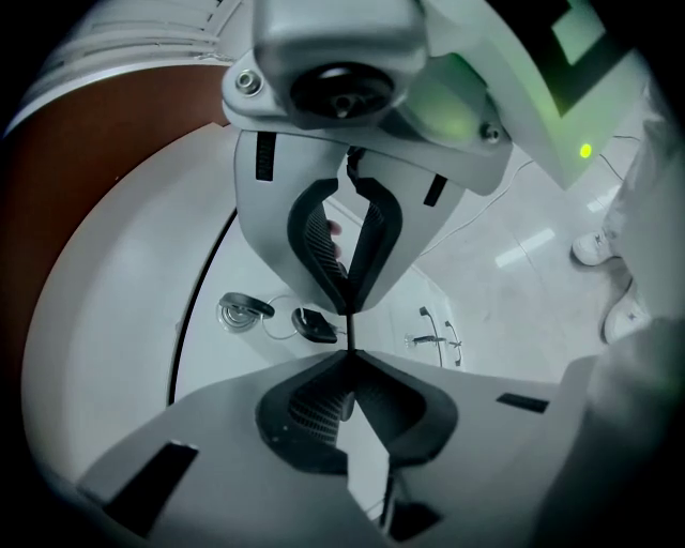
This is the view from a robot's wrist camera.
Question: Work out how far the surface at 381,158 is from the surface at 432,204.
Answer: approximately 4.3 cm

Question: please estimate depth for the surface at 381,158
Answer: approximately 6.8 cm

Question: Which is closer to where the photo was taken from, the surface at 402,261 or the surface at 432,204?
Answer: the surface at 432,204

